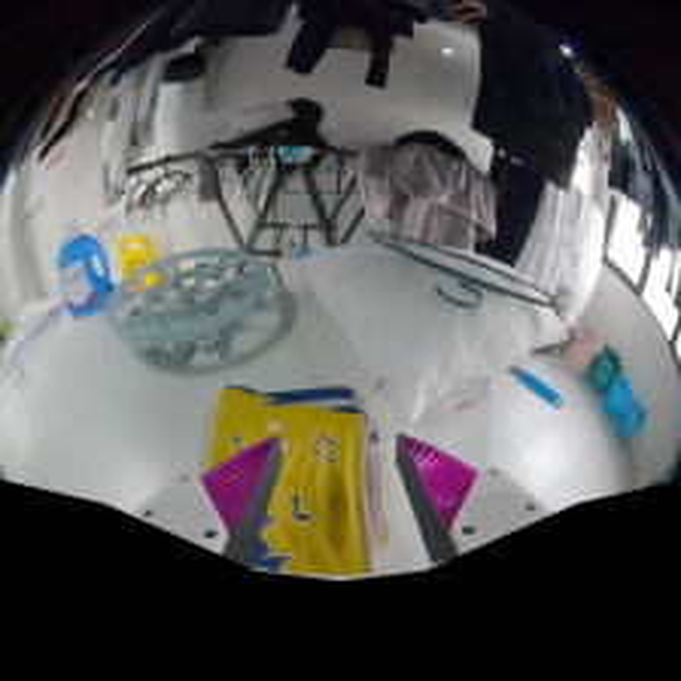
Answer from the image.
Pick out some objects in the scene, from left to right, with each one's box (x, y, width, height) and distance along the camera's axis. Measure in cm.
1. yellow bag: [119, 234, 42, 55], 113.9 cm
2. yellow bag: [210, 389, 158, 186], 20.7 cm
3. white pillow: [304, 240, 265, 186], 28.4 cm
4. blue handled brush: [508, 368, 54, 39], 40.1 cm

